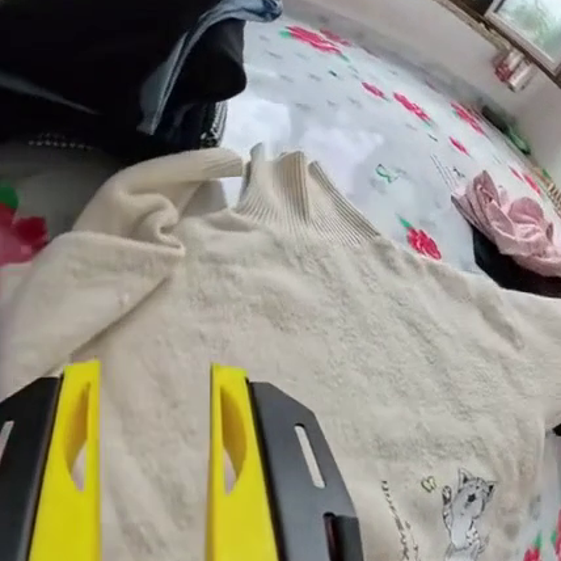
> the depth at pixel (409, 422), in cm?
43.9 centimetres
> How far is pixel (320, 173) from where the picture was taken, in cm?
61.3 centimetres
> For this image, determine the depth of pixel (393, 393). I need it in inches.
17.8 inches
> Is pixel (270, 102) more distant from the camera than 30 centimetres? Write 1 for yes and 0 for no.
1
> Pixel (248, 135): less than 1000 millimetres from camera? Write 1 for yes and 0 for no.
1
